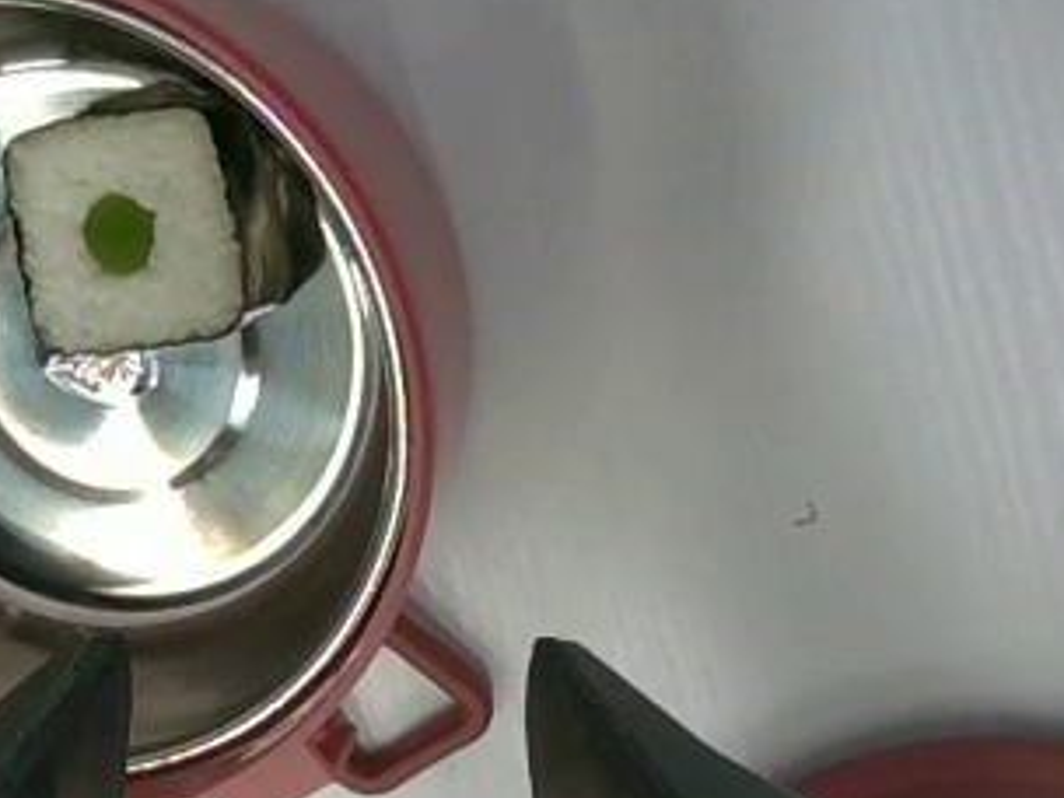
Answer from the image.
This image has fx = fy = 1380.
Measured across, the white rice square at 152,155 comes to 0.039 m.
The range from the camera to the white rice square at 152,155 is 0.235 m.
